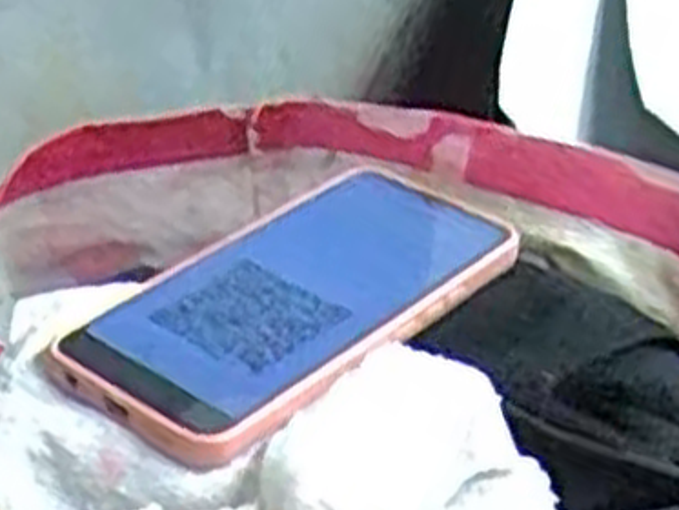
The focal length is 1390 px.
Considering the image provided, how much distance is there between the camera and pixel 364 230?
20.48 inches

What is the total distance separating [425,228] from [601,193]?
8.3cm

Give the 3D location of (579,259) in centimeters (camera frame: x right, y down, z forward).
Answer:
(9.4, 0.2, 54.9)

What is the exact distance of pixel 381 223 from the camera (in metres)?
0.527

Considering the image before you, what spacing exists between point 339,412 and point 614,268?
0.171 m

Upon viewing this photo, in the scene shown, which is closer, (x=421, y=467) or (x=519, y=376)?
(x=421, y=467)

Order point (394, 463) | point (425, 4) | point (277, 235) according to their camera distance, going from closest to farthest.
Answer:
point (394, 463) → point (277, 235) → point (425, 4)

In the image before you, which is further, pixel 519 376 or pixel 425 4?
pixel 425 4

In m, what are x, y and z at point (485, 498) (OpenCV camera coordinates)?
(0.041, 0.069, 0.396)

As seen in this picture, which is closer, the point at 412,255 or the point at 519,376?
the point at 519,376

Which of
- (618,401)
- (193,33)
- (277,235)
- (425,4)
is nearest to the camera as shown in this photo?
(618,401)

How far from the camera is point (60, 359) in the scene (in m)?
0.438

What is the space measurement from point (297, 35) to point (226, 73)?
3.62 inches

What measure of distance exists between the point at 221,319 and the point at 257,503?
9.1 cm

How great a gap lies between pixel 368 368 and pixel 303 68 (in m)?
0.526

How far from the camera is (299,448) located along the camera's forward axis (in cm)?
40.2

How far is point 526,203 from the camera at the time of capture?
566 mm

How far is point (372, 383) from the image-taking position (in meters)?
0.442

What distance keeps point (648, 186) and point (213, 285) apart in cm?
18.5

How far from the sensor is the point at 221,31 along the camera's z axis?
0.861 m

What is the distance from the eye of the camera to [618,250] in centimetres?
55.5

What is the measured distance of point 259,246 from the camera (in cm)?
49.5

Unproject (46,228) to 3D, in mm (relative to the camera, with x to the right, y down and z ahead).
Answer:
(-128, -12, 606)
